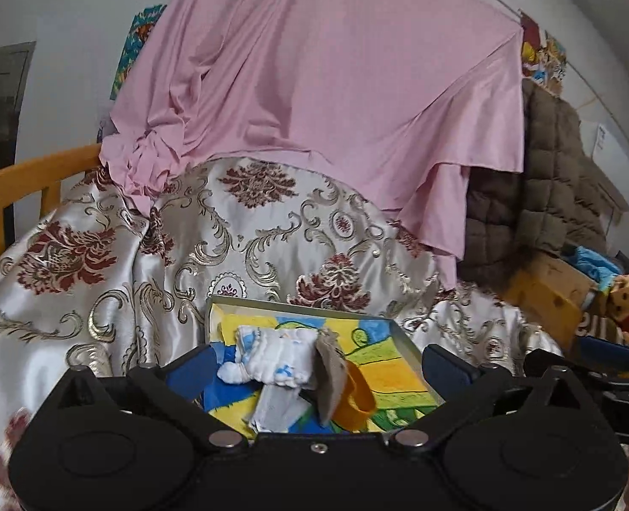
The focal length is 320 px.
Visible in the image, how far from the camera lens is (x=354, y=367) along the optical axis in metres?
0.417

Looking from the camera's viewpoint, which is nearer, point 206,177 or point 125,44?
point 206,177

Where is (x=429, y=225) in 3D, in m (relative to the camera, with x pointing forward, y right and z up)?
(0.797, 0.301, 0.081)

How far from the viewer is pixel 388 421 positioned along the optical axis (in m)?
0.387

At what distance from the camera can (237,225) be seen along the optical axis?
1.853 ft

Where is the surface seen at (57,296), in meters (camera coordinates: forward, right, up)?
(0.259, -0.278, -0.040)

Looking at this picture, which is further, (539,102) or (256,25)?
(256,25)

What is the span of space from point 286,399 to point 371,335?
0.870 ft

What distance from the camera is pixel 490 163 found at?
0.741 m

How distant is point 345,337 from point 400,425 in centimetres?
19.0

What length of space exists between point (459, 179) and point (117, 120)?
1027mm

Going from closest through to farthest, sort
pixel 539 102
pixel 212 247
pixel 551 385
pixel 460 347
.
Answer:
pixel 551 385 → pixel 212 247 → pixel 460 347 → pixel 539 102

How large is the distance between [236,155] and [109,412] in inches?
29.60

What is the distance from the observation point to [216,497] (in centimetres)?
4.1

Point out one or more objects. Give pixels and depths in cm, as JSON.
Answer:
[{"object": "orange strap", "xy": [358, 396], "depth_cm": 37.5}, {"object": "satin floral bedspread", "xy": [103, 254], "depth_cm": 35.8}, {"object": "cardboard box", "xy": [545, 288], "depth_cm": 64.4}, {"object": "pink sheet", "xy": [316, 84], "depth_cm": 89.2}, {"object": "brown quilted coat", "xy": [550, 182], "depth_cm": 63.8}, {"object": "shallow tray", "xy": [299, 307], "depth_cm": 52.6}]

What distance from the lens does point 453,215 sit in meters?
0.780

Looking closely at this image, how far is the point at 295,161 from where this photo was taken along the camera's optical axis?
29.85 inches

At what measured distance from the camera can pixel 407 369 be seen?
51.2 centimetres
